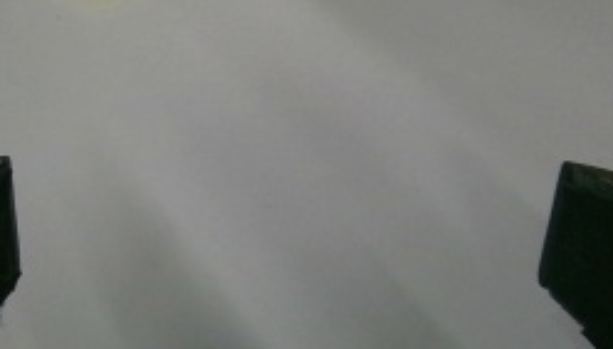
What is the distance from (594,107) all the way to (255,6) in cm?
10.5

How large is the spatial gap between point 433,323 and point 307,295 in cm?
2.8

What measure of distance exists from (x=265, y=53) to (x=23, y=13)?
0.298ft

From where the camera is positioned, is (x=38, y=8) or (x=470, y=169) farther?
(x=38, y=8)

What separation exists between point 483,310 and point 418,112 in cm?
5.6

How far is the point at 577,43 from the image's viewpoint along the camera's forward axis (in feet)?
0.562

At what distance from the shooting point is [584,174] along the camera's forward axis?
8.7cm

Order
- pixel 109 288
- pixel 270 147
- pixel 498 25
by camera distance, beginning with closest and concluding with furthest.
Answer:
pixel 109 288 → pixel 270 147 → pixel 498 25

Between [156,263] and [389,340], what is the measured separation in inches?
2.27

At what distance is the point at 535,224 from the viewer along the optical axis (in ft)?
0.465

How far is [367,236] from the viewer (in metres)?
0.139

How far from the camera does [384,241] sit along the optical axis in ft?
0.454

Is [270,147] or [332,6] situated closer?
[270,147]

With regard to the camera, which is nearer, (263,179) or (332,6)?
(263,179)

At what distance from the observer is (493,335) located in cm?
12.8

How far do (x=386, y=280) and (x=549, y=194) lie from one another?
0.158 ft

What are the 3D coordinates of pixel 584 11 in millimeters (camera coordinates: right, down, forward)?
(85, -51, 178)

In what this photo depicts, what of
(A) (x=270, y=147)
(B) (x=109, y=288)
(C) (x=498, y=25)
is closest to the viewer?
(B) (x=109, y=288)

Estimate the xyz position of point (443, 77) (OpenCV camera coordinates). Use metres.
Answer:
(0.040, -0.029, 0.164)

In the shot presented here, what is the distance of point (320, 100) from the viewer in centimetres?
16.0

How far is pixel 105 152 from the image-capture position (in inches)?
5.87

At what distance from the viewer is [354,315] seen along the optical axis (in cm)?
12.9

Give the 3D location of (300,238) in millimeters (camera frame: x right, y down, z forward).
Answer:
(-2, 16, 138)
